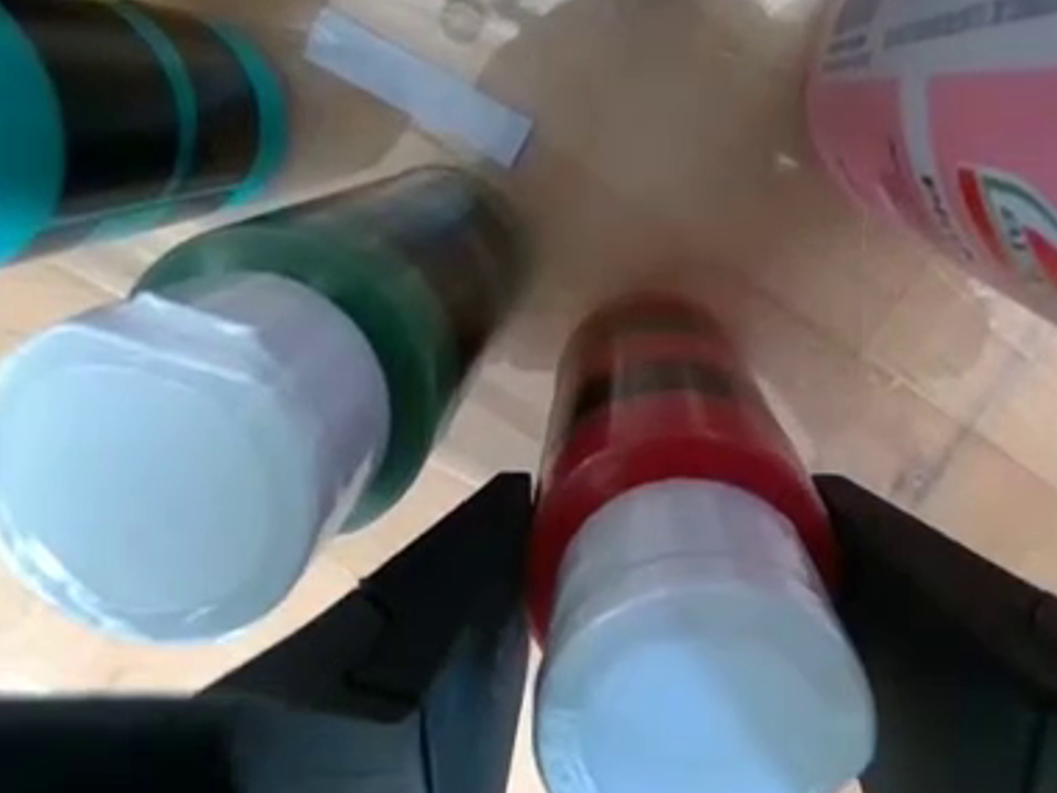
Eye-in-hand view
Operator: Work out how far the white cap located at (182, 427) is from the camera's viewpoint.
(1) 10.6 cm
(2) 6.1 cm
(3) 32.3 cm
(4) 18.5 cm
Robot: (2)
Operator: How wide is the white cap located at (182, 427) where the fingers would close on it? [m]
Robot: 0.023 m
